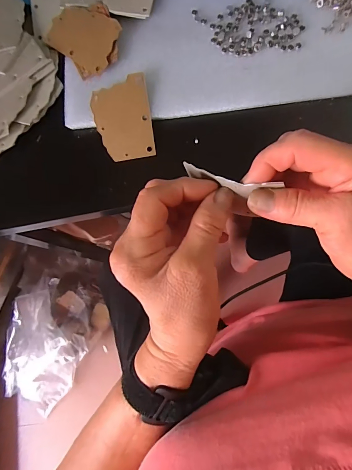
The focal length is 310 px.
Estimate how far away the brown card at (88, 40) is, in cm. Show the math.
Edge pixels: (61, 10), (113, 62)
True size ≈ 7.3 cm
Size in pixels = √((113 - 61)² + (62 - 10)²) = 74 px
Distance = focal length · true size / size in pixels = 310 · 7.3 / 74 = 30.6 cm
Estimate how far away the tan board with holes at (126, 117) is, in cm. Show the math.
Edge pixels: (128, 75), (143, 158)
True size ≈ 8.1 cm
Size in pixels = √((143 - 128)² + (158 - 75)²) = 84 px
Distance = focal length · true size / size in pixels = 310 · 8.1 / 84 = 29.9 cm
